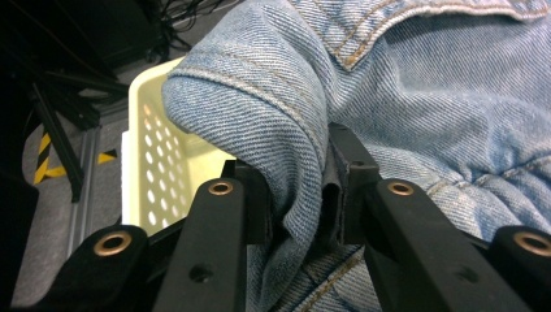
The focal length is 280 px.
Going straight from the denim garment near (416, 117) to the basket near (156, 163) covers 17.8 cm.
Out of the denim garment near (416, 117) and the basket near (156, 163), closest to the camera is the denim garment.
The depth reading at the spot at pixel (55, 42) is 98.2 cm.
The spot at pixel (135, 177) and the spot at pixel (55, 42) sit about 113.0 cm from each other.
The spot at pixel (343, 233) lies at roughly 8.7 cm from the camera.
